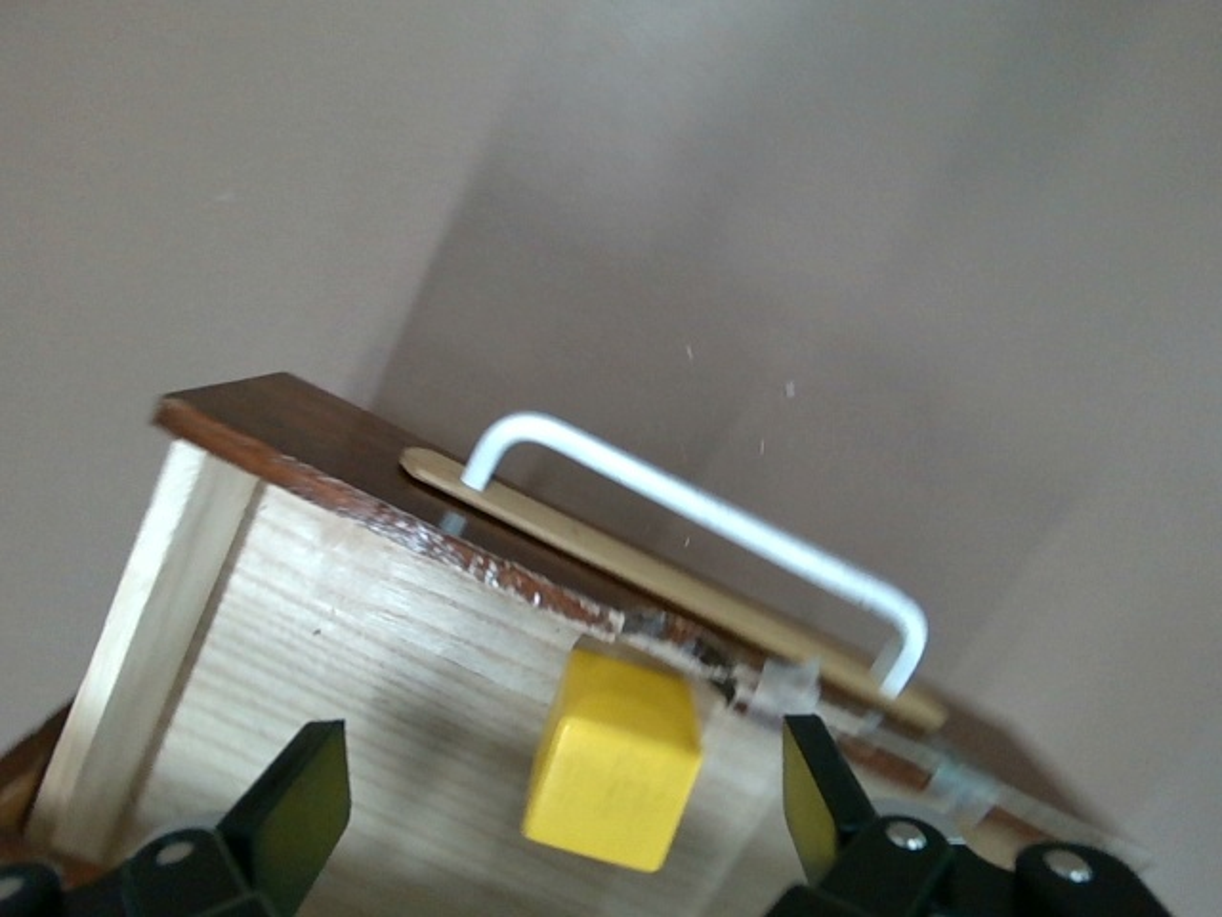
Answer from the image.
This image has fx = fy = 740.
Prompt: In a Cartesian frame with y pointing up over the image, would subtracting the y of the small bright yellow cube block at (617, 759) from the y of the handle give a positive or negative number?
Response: positive

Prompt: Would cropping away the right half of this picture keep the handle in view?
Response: no

